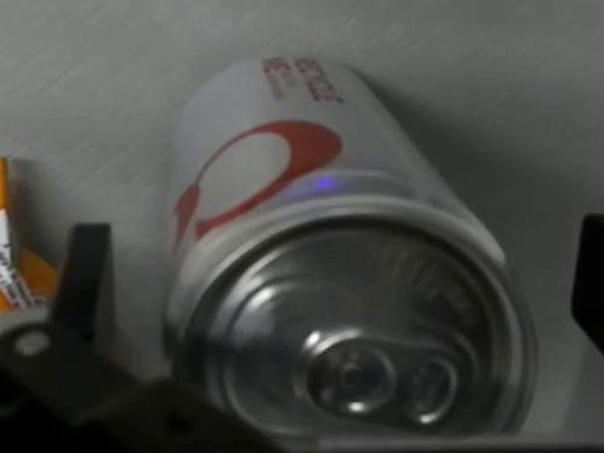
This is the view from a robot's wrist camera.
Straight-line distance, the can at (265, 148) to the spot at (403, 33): 8.0cm.
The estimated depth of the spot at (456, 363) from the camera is 13.9cm.
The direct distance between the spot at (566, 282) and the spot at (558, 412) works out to 4.3cm.
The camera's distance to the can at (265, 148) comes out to 15.6cm.
